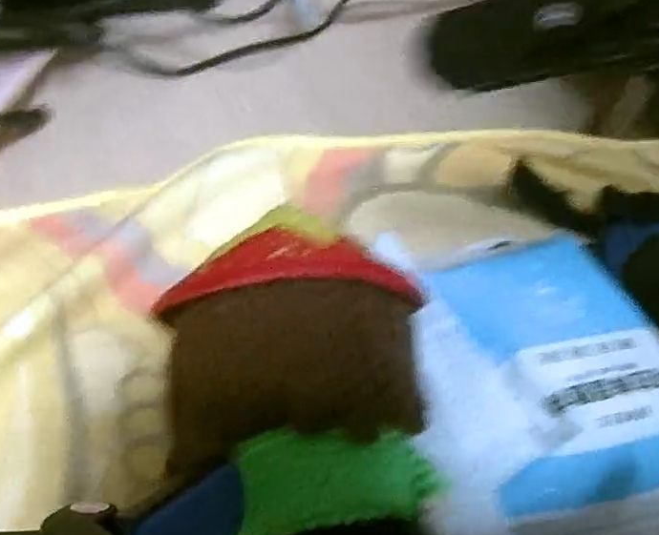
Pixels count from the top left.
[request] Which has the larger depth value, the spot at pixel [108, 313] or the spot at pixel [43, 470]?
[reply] the spot at pixel [108, 313]
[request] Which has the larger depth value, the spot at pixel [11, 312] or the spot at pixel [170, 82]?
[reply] the spot at pixel [170, 82]
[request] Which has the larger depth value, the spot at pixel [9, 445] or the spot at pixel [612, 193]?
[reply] the spot at pixel [612, 193]
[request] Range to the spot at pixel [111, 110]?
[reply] approx. 0.319 meters
